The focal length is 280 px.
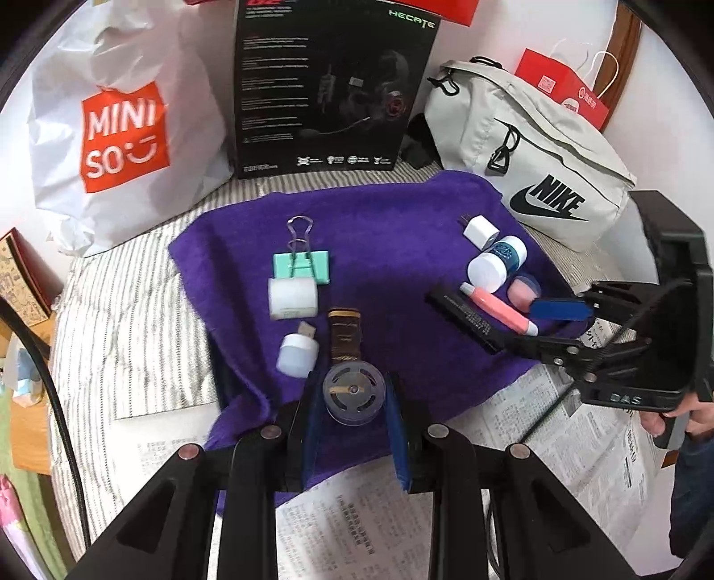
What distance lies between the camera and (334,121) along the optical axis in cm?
25.5

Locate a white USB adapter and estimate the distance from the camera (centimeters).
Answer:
(296, 352), 16.1 centimeters

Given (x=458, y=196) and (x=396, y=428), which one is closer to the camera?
(x=396, y=428)

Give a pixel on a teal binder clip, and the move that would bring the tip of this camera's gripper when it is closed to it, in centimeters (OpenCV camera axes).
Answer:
(301, 265), offset (-3.8, -6.8, 7.2)

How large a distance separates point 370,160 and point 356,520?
0.375 meters

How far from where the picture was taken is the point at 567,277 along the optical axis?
0.298 metres

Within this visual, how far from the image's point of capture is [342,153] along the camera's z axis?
297mm

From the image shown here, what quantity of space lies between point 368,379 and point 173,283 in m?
0.191

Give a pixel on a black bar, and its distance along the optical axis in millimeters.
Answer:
(463, 316), 207 millimeters

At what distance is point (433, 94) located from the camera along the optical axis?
0.288 m

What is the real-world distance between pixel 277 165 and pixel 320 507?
13.16 inches

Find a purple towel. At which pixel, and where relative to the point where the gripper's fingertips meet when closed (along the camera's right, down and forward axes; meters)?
[383,222], offset (0.031, -0.122, 0.134)

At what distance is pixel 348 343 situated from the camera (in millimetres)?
182

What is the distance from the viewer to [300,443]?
0.074 meters

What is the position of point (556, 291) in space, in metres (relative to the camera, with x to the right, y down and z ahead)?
(0.220, -0.020, 0.237)

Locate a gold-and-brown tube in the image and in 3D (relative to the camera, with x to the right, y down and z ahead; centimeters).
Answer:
(345, 337), at (-0.5, 1.8, 18.4)

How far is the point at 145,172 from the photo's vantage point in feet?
0.512

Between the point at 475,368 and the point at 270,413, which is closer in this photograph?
the point at 270,413

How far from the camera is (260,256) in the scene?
21.7 cm

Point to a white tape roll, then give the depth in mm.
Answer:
(293, 298), 176 mm

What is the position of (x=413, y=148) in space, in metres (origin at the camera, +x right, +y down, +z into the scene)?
(0.091, -0.245, 0.358)

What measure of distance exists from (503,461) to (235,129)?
0.332 metres

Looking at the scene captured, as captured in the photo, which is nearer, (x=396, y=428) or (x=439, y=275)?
(x=396, y=428)
